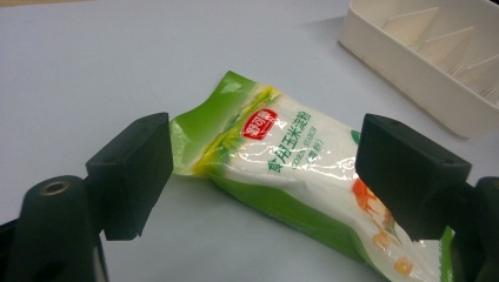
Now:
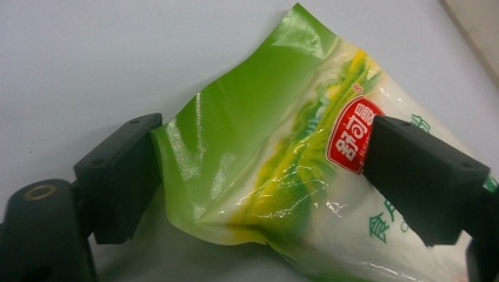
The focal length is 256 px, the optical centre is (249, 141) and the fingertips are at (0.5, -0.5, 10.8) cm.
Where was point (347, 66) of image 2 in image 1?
[257, 96]
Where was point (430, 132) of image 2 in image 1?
[309, 119]
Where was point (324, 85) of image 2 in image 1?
[241, 106]
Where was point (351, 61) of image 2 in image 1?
[260, 93]
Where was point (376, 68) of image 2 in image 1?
[277, 93]
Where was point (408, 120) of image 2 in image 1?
[295, 113]
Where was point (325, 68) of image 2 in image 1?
[246, 99]
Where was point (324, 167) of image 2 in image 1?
[238, 140]
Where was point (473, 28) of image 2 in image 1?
[364, 57]
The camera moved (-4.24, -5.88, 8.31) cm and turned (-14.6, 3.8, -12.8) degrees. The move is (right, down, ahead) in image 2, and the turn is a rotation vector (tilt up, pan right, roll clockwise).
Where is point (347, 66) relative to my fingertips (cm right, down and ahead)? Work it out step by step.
Same point in image 1: (257, 96)
Lens distortion: small
With the camera's turn undone = (257, 96) rotated by (14.6, -3.8, 12.8) degrees = (258, 26)
Disparity in x = 258 - 347 = -89 px
Pixels from centre = 258 - 249 = 9 px
Depth = (focal length * move right - pixels from centre * move ahead) / disparity = (256 * (-4.24) - 9 * 8.31) / (-89) = (-1085.44 - 74.79) / (-89) = -1160.23 / (-89) = 13.0 cm
Right of the camera = (x - centre x) * depth / focal length = (347 - 249) * 13.0 / 256 = 5.0 cm
Down from the camera = (y - centre y) * depth / focal length = (66 - 141) * 13.0 / 256 = -3.8 cm
From the fingertips = (right, down, depth) - fingertips = (5.0, -3.8, 13.0) - (0.5, -0.5, 10.8) = (4.5, -3.3, 2.2) cm
Between the fingers? no
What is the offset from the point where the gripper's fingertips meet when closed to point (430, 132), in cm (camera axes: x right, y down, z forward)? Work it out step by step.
Same point in image 1: (309, 119)
Lens distortion: small
With the camera's turn undone = (309, 119) rotated by (14.6, -3.8, 12.8) degrees = (305, 65)
Disparity in x = 305 - 430 = -125 px
Pixels from centre = 305 - 249 = 56 px
Depth = (focal length * move right - pixels from centre * move ahead) / disparity = (256 * (-4.24) - 56 * 8.31) / (-125) = (-1085.44 - 465.36) / (-125) = -1550.8 / (-125) = 12.4 cm
Right of the camera = (x - centre x) * depth / focal length = (430 - 249) * 12.4 / 256 = 8.8 cm
Down from the camera = (y - centre y) * depth / focal length = (132 - 141) * 12.4 / 256 = -0.4 cm
From the fingertips = (right, down, depth) - fingertips = (8.8, -0.4, 12.4) - (0.5, -0.5, 10.8) = (8.3, 0.1, 1.6) cm
Between the fingers? no
